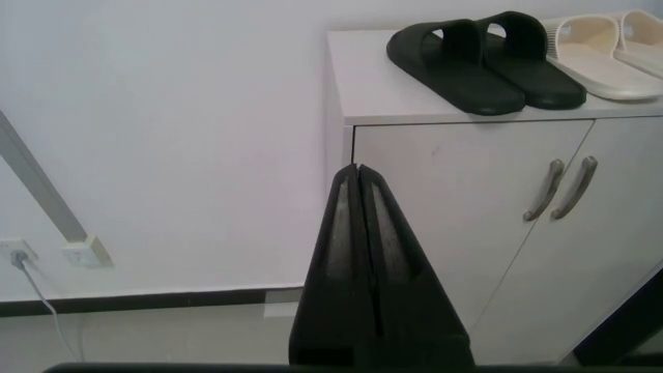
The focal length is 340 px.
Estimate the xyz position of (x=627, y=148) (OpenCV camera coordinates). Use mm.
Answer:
(367, -50, 403)

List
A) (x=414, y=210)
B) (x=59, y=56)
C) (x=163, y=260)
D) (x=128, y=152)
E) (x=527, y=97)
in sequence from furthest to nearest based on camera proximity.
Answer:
1. (x=163, y=260)
2. (x=128, y=152)
3. (x=59, y=56)
4. (x=414, y=210)
5. (x=527, y=97)

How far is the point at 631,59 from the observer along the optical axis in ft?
1.36

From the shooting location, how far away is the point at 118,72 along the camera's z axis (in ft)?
1.90

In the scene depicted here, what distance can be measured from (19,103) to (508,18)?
0.80 m

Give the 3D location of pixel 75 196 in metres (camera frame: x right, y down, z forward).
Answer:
(-0.551, 0.014, 0.734)

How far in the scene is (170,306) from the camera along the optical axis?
100.6 cm

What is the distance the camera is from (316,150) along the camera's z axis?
0.71 meters

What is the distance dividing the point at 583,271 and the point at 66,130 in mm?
978

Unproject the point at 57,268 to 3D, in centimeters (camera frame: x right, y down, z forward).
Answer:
(-70.4, 20.7, 87.6)

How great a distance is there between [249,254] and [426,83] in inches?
26.63

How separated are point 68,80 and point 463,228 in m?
0.69

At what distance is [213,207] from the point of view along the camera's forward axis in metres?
0.79

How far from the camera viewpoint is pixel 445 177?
15.69 inches

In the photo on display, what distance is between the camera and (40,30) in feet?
1.75

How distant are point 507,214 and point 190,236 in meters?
0.71

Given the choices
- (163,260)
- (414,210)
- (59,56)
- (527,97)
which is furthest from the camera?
(163,260)

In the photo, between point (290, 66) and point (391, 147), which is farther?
point (290, 66)

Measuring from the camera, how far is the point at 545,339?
29.86 inches

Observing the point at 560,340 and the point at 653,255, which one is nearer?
the point at 653,255

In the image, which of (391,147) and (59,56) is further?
(59,56)

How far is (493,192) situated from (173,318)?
95.8cm

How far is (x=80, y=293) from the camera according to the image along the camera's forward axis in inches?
37.43
